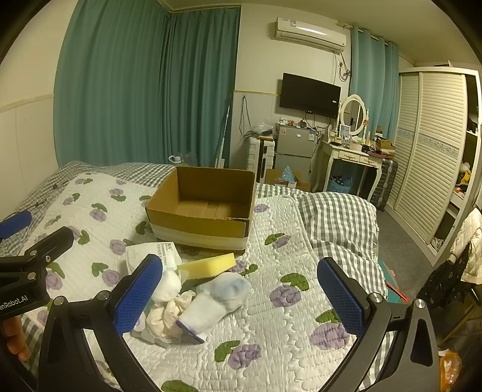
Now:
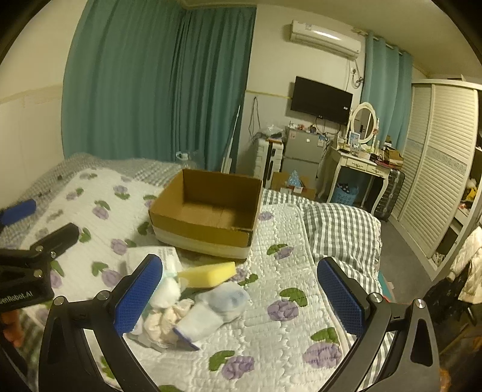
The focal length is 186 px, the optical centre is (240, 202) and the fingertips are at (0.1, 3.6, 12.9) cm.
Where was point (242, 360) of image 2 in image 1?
[248, 348]
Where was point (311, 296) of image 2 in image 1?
[312, 280]
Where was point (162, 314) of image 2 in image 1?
[164, 308]
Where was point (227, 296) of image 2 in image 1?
[228, 284]
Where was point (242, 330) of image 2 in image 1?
[246, 320]
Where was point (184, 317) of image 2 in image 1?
[186, 309]
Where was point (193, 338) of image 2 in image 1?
[197, 330]
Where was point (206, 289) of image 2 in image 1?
[207, 279]
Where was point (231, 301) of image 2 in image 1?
[232, 290]
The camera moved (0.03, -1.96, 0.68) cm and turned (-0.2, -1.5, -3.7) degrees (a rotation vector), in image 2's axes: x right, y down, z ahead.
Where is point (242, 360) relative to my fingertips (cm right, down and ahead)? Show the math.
In image 1: (248, 348)
Lens distortion: too large to triangulate
Estimated depth ~ 18.2 cm
Right of the camera ~ 0.2 cm
Down from the camera ~ 21.1 cm
Offset = (right, down, depth) - fingertips = (0.2, 21.1, 18.2) - (0.1, 3.6, 12.9) = (0.1, 17.5, 5.3) cm
Between the fingers? no
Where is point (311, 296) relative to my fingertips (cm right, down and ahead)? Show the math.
In image 1: (312, 280)
Lens distortion: too large to triangulate
Estimated depth ~ 25.5 cm
Right of the camera ~ 11.3 cm
Down from the camera ~ 15.2 cm
Offset = (right, down, depth) - fingertips = (11.3, 15.2, 25.5) - (0.1, 3.6, 12.9) = (11.2, 11.6, 12.6) cm
Between the fingers? no
